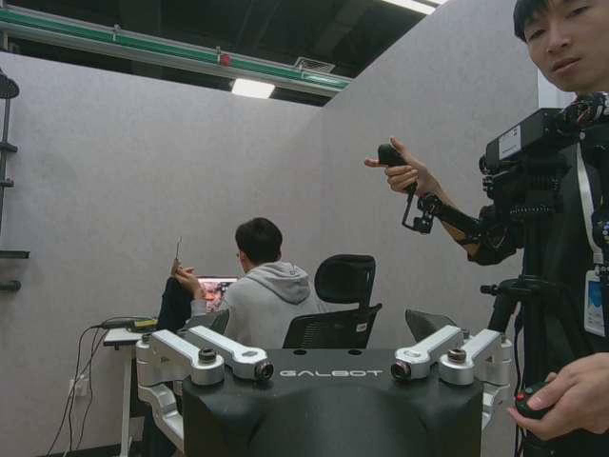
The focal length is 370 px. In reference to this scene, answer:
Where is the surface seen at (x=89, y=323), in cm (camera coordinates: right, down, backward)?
(-116.9, 50.9, -205.7)

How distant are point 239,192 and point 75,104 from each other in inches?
41.12

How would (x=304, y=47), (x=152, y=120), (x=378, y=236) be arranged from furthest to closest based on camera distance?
(x=304, y=47), (x=152, y=120), (x=378, y=236)

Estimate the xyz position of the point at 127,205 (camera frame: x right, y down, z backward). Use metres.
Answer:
(-1.008, -0.153, -2.159)

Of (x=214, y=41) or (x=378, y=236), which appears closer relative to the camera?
(x=378, y=236)

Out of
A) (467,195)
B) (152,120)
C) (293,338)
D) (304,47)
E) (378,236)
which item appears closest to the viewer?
(293,338)

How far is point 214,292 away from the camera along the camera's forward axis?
7.008 ft

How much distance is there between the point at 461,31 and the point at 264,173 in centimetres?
140.1

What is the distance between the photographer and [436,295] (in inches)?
59.11

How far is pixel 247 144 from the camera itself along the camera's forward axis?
7.991ft

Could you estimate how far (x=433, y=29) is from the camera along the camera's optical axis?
5.173ft

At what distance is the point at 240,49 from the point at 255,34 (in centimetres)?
44.6

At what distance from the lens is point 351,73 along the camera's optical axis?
5.103m

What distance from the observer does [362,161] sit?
2.083 metres

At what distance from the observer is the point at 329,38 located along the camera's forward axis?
14.201 feet

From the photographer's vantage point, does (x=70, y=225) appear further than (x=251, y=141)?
No

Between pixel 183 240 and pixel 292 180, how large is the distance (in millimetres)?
815

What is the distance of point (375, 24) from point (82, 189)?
3.649 meters

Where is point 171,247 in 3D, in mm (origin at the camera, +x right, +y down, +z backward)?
(-766, 93, -2217)

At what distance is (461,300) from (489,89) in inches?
29.93

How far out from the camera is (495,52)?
1.277 m

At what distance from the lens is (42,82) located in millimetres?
2045

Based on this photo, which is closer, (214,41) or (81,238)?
(81,238)
